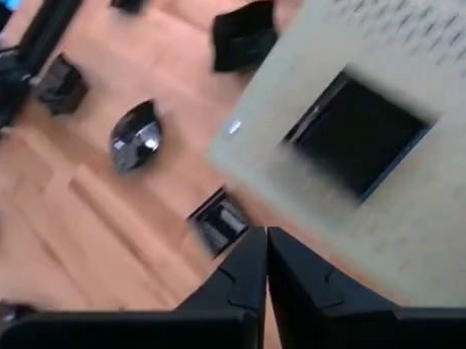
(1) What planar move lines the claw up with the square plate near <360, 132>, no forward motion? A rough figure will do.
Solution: Move the gripper 2 inches to the right and 1 inch up.
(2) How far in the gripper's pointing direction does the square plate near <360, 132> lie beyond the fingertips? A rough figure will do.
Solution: Around 4 inches forward.
